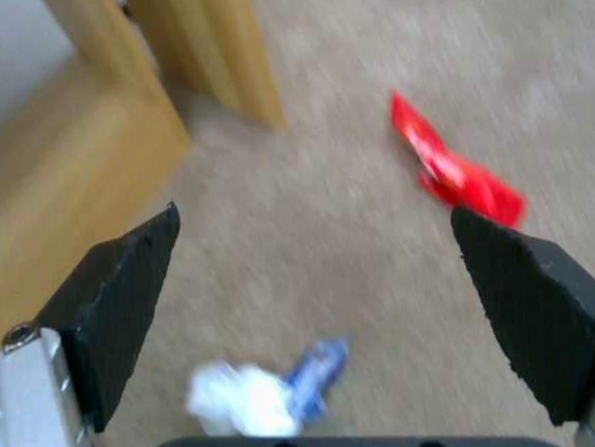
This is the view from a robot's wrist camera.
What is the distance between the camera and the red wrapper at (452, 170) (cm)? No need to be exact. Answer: It's about 42 centimeters away.
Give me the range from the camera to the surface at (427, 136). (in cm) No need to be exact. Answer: The surface at (427, 136) sits about 45 centimeters away.
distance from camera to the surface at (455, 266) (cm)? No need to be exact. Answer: Estimated at 40 centimeters.
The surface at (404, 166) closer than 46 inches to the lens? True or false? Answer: True
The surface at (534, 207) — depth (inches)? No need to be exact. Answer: 16 inches or so.
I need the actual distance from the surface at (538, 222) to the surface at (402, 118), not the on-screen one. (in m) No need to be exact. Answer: approx 0.19 meters
